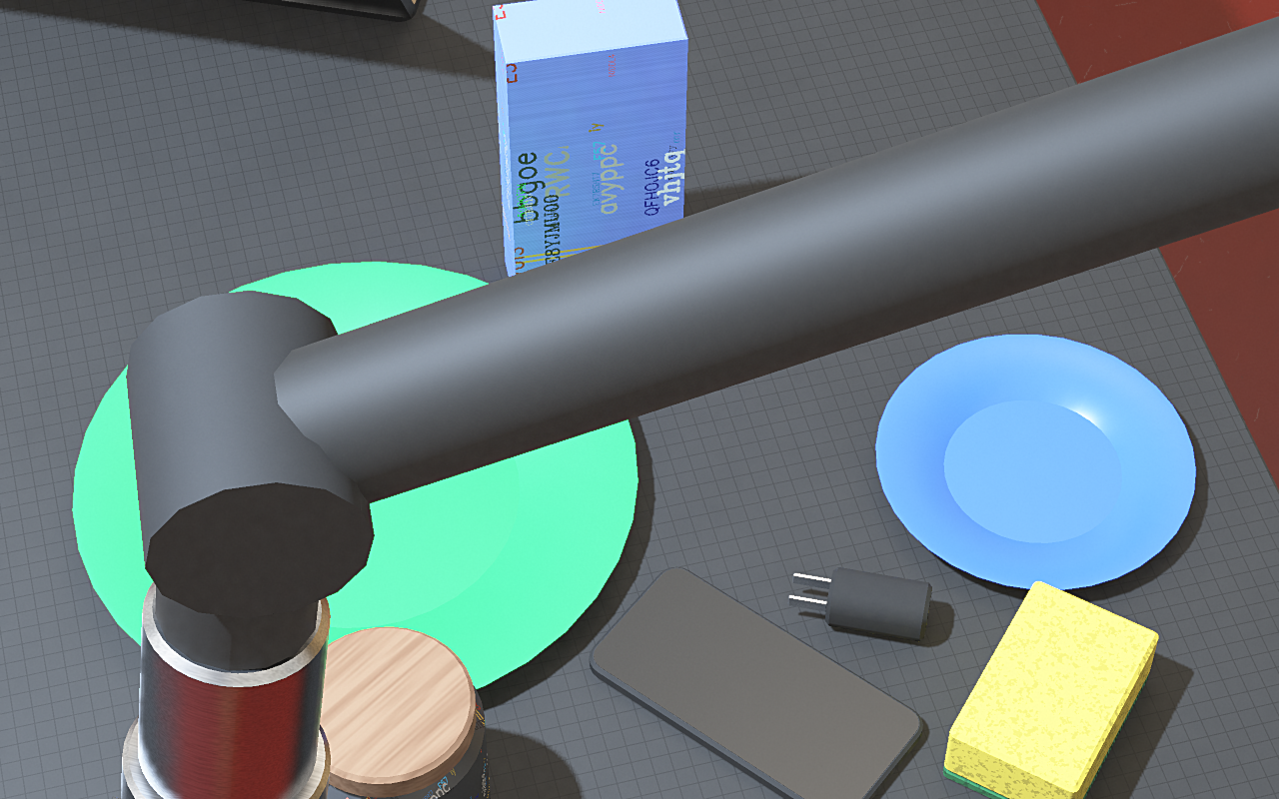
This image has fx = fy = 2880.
How far is the sponge seen at (1050, 700) from point (874, 761) in m? Reply in plain English.
0.08 m or so.
How far is the plate seen at (1035, 461) from the jar seen at (402, 719) in m? Reply in plain English.
0.37 m or so.
How far is point (652, 206) from the box seen at (588, 123) in m? Reply in plain English.
0.07 m or so.
How far is point (582, 57) from point (560, 606) in m? Reply in plain English.
0.25 m or so.
How far is point (580, 150) from point (703, 789) in m? Reply in plain English.
0.31 m or so.
Which one is less deep in the scene, the plate seen at (1035, 461) or the jar seen at (402, 719)? Reply in plain English.
The jar, it seems.
Distance of the box seen at (588, 123) from the lens in m? Reply in plain English.
I'd estimate 1.36 m.
